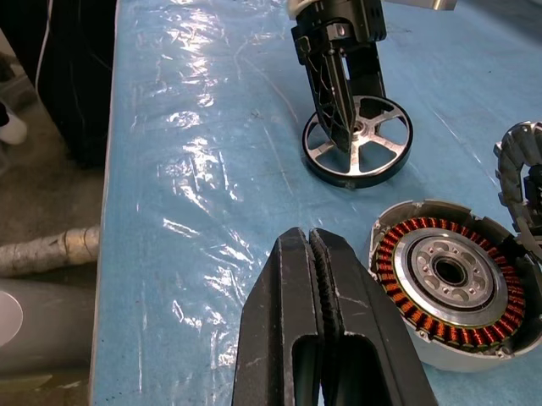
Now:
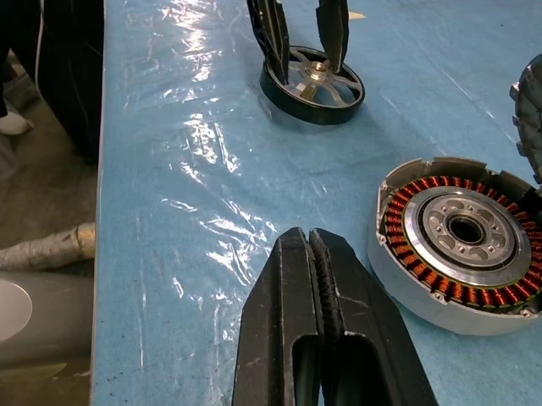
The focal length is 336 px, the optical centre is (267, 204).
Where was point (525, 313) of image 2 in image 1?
[500, 354]
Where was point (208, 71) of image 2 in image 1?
[214, 97]
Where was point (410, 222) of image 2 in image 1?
[399, 261]
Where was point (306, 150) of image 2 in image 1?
[305, 182]
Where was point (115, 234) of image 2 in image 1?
[119, 254]
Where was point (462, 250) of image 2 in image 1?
[446, 291]
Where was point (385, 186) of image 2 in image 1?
[378, 225]
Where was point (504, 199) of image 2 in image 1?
[485, 243]
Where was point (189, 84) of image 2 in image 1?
[195, 109]
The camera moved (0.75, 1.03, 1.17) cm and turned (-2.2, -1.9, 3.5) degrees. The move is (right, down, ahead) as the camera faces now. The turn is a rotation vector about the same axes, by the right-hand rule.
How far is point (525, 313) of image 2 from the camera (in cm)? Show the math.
Same point in image 1: (500, 354)
Lens distortion: small
With the camera's turn undone = (500, 354) rotated by (2.2, 1.9, -3.5) degrees = (522, 327)
Disparity in y = 327 − 313 = 14 px
Pixels from centre = 327 − 204 = 123 px
Depth = (focal length × move down − pixels from centre × move ahead) ÷ disparity = (336 × 1.03 − 123 × 1.17) ÷ 14 = (346.08 − 143.91) ÷ 14 = 202.17 ÷ 14 = 14.4 cm
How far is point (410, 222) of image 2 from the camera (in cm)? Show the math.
Same point in image 1: (399, 261)
Lens distortion: small
With the camera's turn undone = (399, 261) rotated by (2.2, 1.9, -3.5) degrees = (414, 240)
Disparity in y = 240 − 222 = 18 px
Pixels from centre = 240 − 204 = 36 px
Depth = (focal length × move down − pixels from centre × move ahead) ÷ disparity = (336 × 1.03 − 36 × 1.17) ÷ 18 = (346.08 − 42.12) ÷ 18 = 303.96 ÷ 18 = 16.9 cm
